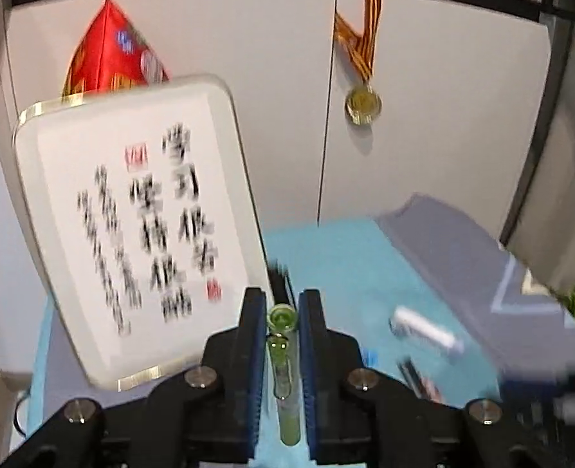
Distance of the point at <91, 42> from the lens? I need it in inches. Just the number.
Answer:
16.3
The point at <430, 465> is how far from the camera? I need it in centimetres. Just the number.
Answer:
5.6
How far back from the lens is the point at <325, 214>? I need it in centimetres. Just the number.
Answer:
76.4
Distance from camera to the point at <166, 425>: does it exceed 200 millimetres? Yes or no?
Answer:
No
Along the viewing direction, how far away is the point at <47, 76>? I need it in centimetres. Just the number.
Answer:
48.0
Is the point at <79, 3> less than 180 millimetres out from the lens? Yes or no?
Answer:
No
